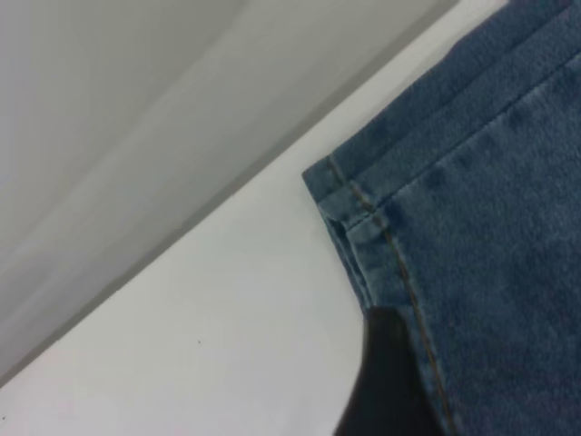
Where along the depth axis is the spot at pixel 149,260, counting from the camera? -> About 31.5 cm
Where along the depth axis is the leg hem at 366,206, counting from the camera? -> About 25.0 cm
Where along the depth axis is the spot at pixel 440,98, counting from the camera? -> About 23.6 cm
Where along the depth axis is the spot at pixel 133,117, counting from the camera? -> About 30.4 cm
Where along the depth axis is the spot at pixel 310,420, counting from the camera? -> About 25.2 cm
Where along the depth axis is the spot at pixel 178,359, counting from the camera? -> About 29.3 cm
